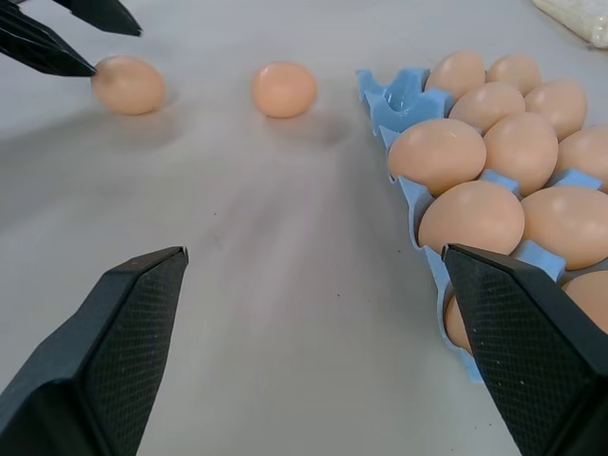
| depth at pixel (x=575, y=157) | 0.20m |
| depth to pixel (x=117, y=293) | 0.07m |
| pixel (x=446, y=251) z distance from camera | 0.10m |
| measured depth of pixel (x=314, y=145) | 0.27m |
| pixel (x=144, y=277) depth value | 0.08m |
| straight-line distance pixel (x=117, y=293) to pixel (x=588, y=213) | 0.18m |
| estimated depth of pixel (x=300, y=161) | 0.26m |
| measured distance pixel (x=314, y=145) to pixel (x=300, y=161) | 0.02m |
